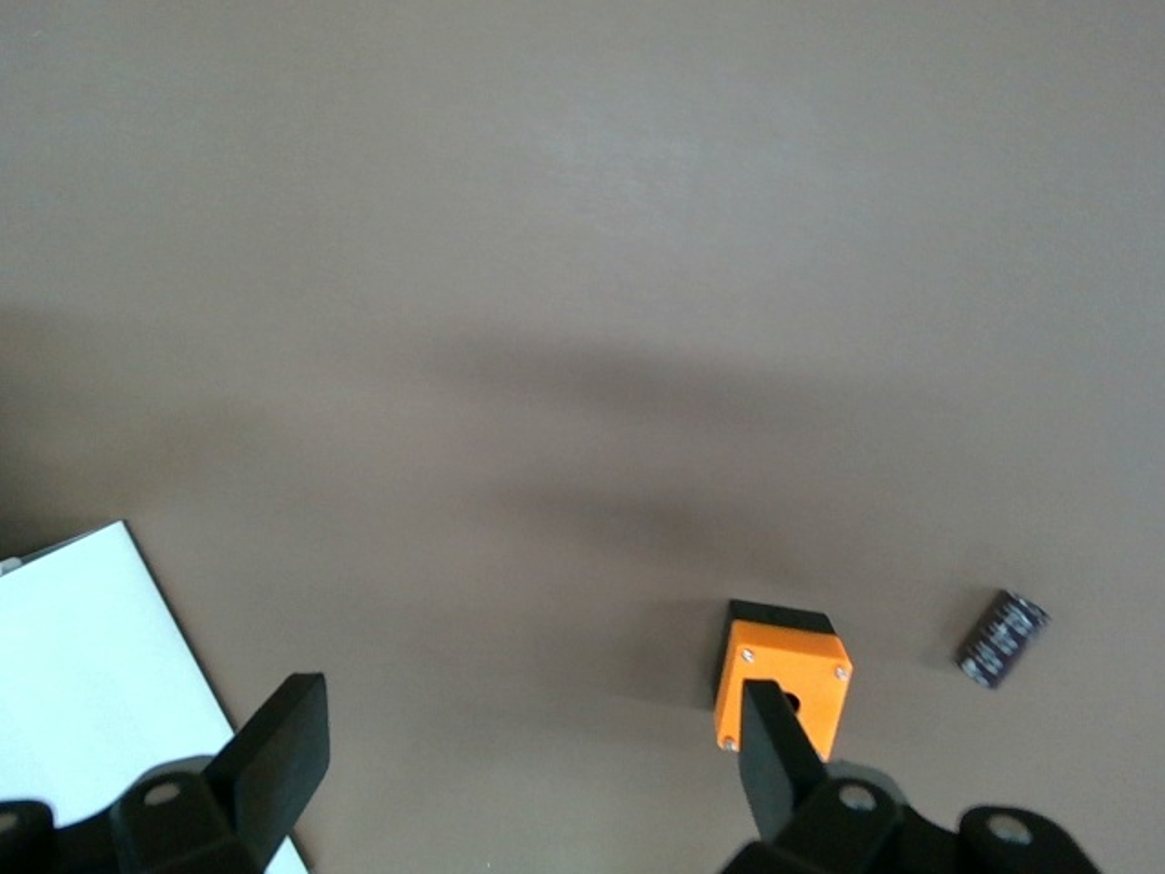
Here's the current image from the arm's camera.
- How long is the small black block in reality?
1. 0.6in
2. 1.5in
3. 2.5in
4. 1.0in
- 3
